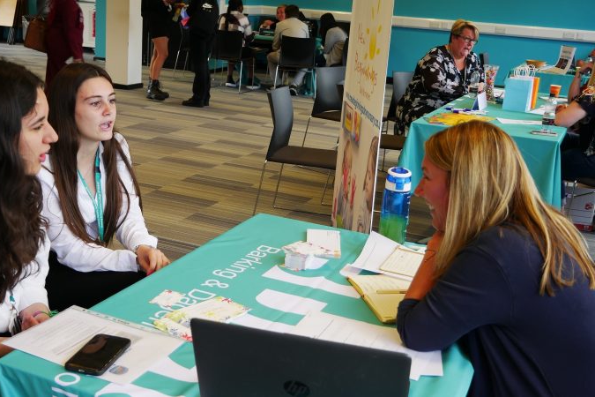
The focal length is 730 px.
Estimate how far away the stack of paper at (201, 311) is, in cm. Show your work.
Edges: (153, 323), (247, 309)
True size ≈ 21.5 cm
Apparent size = √((247 − 153)² + (323 − 309)²) = 95 px
Distance = focal length × true size / apparent size = 730 × 21.5 / 95 = 165.2 cm
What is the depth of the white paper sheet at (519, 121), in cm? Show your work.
Edges: (496, 120), (541, 123)
True size ≈ 27.8 cm
Apparent size = √((541 − 496)² + (123 − 120)²) = 45 px
Distance = focal length × true size / apparent size = 730 × 27.8 / 45 = 451.0 cm
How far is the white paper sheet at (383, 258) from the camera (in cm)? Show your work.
Edges: (344, 266), (420, 265)
True size ≈ 21.9 cm
Apparent size = √((420 − 344)² + (266 − 265)²) = 76 px
Distance = focal length × true size / apparent size = 730 × 21.9 / 76 = 210.4 cm
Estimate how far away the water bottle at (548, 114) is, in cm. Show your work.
Edges: (551, 98), (545, 133)
True size ≈ 22.3 cm
Apparent size = √((551 − 545)² + (133 − 98)²) = 36 px
Distance = focal length × true size / apparent size = 730 × 22.3 / 36 = 452.2 cm
